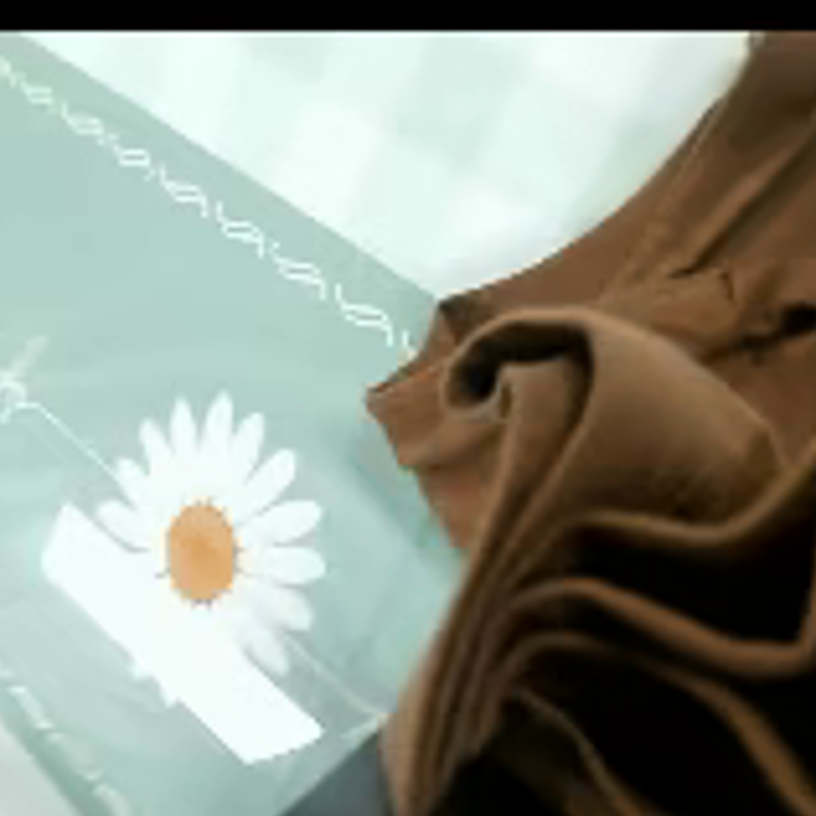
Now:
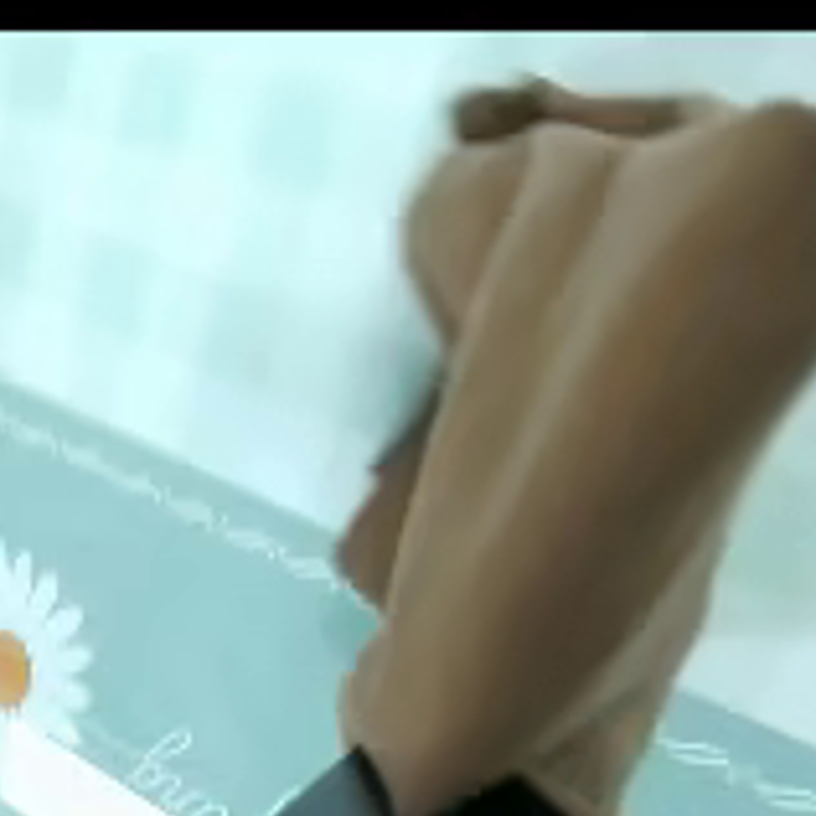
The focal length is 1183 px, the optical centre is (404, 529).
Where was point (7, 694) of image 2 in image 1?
[197, 583]
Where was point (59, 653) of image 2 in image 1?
[280, 552]
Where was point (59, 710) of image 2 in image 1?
[267, 624]
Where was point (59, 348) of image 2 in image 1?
[359, 149]
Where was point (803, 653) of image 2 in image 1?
out of view
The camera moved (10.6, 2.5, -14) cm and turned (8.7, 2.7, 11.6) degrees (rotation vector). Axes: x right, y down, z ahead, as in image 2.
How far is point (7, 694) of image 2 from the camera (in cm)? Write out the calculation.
Match in image 1: (197, 583)
Lens distortion: small
Without the rotation = (197, 583) rotated by (-8.7, -2.7, -11.6) degrees = (168, 814)
Parallax in x = 168 − 7 = 161 px
Pixels from centre = 168 − 404 = -236 px
Depth = (focal length × move right − pixels from centre × move ahead) ÷ parallax = (1183 × 10.6 − (-236) × (-14)) ÷ 161 = (12539.8 − 3304) ÷ 161 = 9235.8 ÷ 161 = 57.4 cm
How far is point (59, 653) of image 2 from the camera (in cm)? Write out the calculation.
Match in image 1: (280, 552)
Lens distortion: small
Without the rotation = (280, 552) rotated by (-8.7, -2.7, -11.6) degrees = (247, 764)
Parallax in x = 247 − 59 = 188 px
Pixels from centre = 247 − 404 = -157 px
Depth = (focal length × move right − pixels from centre × move ahead) ÷ parallax = (1183 × 10.6 − (-157) × (-14)) ÷ 188 = (12539.8 − 2198) ÷ 188 = 10341.8 ÷ 188 = 55.0 cm
